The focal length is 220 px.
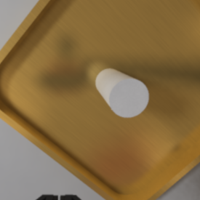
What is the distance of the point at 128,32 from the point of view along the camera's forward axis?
21.5 cm

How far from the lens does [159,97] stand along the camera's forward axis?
234 millimetres

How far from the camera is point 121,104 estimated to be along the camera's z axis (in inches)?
6.01

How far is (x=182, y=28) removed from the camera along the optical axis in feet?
0.73

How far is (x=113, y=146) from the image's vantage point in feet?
0.79

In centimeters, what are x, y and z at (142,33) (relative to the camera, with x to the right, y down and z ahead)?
(3.9, -6.1, 21.7)

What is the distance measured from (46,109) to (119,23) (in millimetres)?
107

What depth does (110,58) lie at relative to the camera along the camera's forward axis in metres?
0.22

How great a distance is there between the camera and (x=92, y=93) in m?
0.22

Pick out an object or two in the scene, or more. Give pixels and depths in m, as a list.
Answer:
- tray (141, 42): 0.219 m
- cylinder (122, 92): 0.151 m

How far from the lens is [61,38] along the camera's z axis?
207 mm

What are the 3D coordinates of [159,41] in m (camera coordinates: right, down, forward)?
(0.055, -0.055, 0.221)
